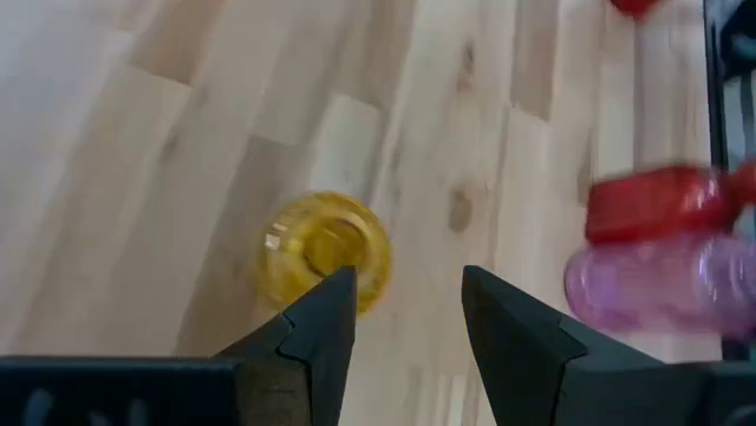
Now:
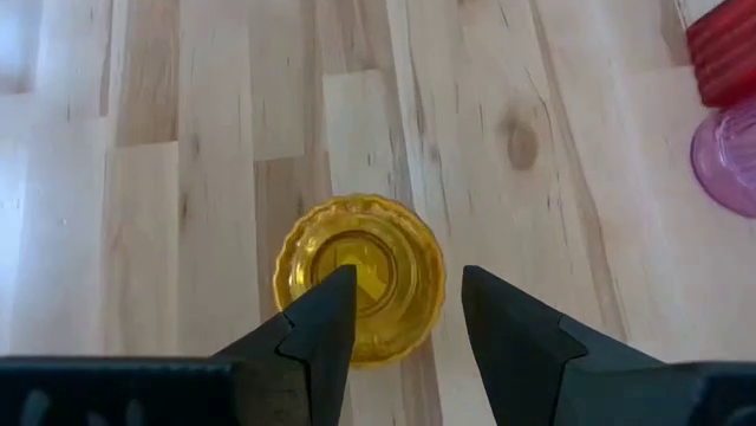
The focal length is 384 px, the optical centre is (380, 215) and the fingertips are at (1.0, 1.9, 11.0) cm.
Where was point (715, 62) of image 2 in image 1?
[600, 212]
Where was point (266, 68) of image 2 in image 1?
[290, 63]
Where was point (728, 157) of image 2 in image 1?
[586, 280]
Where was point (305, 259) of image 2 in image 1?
[298, 231]
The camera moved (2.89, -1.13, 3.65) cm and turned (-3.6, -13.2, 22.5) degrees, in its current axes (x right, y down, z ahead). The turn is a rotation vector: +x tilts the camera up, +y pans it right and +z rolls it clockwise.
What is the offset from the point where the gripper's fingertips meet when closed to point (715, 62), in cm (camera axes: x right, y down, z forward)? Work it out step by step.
Match in image 1: (600, 212)
Lens distortion: small
Corrected for the turn = (600, 212) rotated by (3.6, 13.2, -22.5) degrees = (711, 66)
Parallax in x = 711 - 715 = -4 px, too small to triangulate
Depth by eye: about 21.0 cm
Right of the camera: about 18.5 cm
Down from the camera: about -8.5 cm
From the fingertips = (right, down, depth) - fingertips = (18.5, -8.5, 21.0) - (1.0, 1.9, 11.0) = (17.5, -10.4, 10.0) cm
Between the fingers? no
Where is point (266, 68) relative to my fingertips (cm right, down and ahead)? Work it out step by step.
Match in image 1: (290, 63)
Lens distortion: small
Corrected for the turn = (290, 63) rotated by (3.6, 13.2, -22.5) degrees = (322, 71)
Parallax in x = 322 - 266 = 56 px
Pixels from centre = 322 - 380 = -58 px
Depth = (focal length * move right - pixels from centre * move ahead) / parallax = (384 * 2.89 - (-58) * 3.65) / 56 = (1109.76 - (-211.7)) / 56 = 1321.46 / 56 = 23.6 cm
Right of the camera = (x - centre x) * depth / focal length = (266 - 380) * 23.6 / 384 = -7.0 cm
Down from the camera = (y - centre y) * depth / focal length = (68 - 215) * 23.6 / 384 = -9.0 cm
From the fingertips = (right, down, depth) - fingertips = (-7.0, -9.0, 23.6) - (1.0, 1.9, 11.0) = (-8.0, -10.9, 12.6) cm
Between the fingers? no
